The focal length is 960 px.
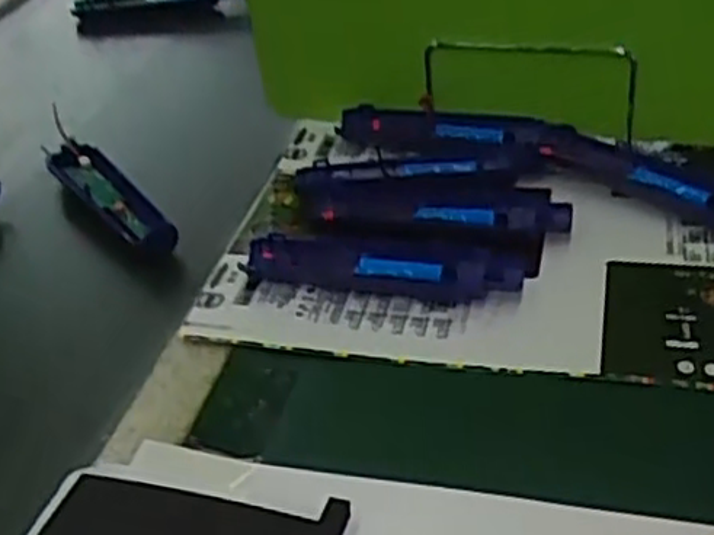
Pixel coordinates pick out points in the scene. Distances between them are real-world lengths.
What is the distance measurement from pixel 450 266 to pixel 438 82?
0.225 metres

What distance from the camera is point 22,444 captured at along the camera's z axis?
0.727 m

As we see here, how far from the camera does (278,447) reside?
19.05 inches

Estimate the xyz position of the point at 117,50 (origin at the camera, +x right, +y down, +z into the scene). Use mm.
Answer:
(-272, -246, 1094)

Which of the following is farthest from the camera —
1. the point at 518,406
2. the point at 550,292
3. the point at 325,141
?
the point at 325,141

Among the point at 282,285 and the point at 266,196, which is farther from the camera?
the point at 266,196

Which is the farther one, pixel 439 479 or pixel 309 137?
pixel 309 137

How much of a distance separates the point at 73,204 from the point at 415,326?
28.2 cm

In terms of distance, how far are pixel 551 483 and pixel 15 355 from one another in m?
0.425

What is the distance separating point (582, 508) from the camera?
1.424ft

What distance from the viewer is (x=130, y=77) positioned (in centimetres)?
114.1

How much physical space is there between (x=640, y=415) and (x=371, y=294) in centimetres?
17.2

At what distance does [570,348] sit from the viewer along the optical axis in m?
0.520

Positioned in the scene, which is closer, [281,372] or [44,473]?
[281,372]

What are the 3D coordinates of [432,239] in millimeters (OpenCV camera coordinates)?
(47, -17, 588)

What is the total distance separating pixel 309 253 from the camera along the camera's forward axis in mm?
592

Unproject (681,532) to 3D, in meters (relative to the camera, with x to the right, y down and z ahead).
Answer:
(0.144, 0.118, 0.422)

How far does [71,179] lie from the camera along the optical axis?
724mm

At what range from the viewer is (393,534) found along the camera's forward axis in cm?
45.0

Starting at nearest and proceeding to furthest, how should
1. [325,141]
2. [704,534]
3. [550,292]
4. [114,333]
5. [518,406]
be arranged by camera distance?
[704,534], [518,406], [550,292], [114,333], [325,141]

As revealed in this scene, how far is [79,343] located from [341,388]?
0.823 ft

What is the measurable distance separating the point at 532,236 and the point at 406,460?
203 millimetres

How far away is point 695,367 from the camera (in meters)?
0.501
